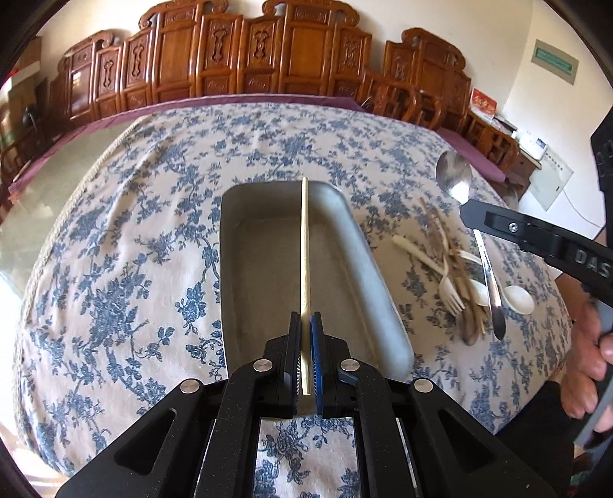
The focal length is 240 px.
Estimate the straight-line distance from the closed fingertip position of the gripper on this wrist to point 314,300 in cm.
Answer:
8.9

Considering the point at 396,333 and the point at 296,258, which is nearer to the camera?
the point at 396,333

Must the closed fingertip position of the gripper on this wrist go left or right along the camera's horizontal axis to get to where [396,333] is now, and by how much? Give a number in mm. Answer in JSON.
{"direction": "right", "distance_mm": 67}

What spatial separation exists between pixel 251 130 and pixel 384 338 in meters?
0.45

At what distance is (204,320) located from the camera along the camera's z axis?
0.626ft

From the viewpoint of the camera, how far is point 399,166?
0.42 meters

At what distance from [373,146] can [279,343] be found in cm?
48.2

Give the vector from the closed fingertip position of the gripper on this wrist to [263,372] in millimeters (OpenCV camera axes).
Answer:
(-15, 5, -53)

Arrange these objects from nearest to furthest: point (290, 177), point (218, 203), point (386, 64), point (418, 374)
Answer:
1. point (418, 374)
2. point (218, 203)
3. point (290, 177)
4. point (386, 64)

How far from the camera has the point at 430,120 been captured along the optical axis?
0.75 m

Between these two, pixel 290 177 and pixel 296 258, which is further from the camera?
pixel 290 177

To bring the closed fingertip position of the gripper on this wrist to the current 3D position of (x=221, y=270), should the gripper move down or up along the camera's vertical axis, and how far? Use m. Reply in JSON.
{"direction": "up", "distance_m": 0.028}

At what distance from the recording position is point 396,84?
729 millimetres

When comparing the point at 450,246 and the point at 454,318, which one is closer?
the point at 454,318

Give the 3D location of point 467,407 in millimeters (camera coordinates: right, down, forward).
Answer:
(166, 151, 164)

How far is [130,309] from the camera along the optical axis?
0.593 feet

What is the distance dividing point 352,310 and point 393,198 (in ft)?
0.70

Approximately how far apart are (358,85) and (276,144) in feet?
3.50

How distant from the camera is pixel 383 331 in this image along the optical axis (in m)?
0.18

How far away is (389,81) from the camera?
2.538ft

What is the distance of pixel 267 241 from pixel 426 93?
979 mm

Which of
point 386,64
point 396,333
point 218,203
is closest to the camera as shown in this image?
point 396,333

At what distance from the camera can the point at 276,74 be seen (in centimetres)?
94.8

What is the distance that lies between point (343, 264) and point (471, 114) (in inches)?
67.18

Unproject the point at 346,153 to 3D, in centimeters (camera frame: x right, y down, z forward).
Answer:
(7.6, -20.2, 40.9)

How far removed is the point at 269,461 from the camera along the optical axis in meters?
0.13

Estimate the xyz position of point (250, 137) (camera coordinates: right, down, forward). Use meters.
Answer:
(-0.108, -0.240, 0.405)
